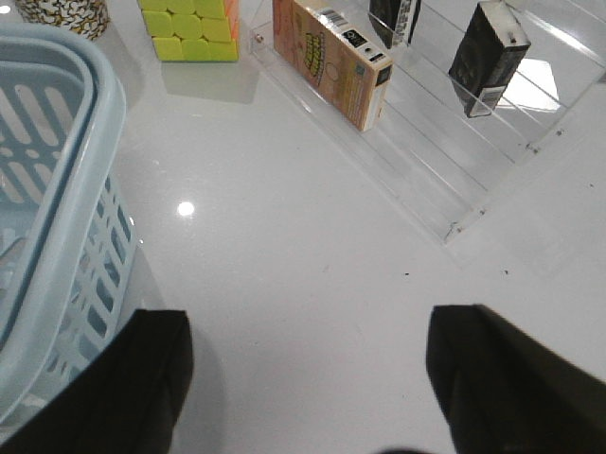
Q: Which of the spot at x=190, y=360 and the spot at x=455, y=286 is the camera farther from?
A: spot at x=455, y=286
Q: Estimate the camera's range to the tissue at x=487, y=58. In cm, please. Roughly is fine. Leave out the unit.
A: 36
Q: From the spot at x=254, y=415, how far is the tissue at x=487, y=58? In cm, please. Roughly is fine. Leave out the unit.
A: 32
Q: Depth check: which is nearer the camera, the spot at x=254, y=415 or the spot at x=565, y=269?
A: spot at x=254, y=415
Q: So how far away from us is the spot at x=311, y=307 in this picture? In cm, please. Roughly is fine. Leave out the unit.
A: 39
Q: Distance of the spot at x=581, y=343 from the lens? In cm, please. Roughly is fine. Leave out the unit.
A: 38
Q: How far does the camera sit from the spot at x=507, y=318? In cm, please. Roughly is fine. Leave out the unit.
A: 39
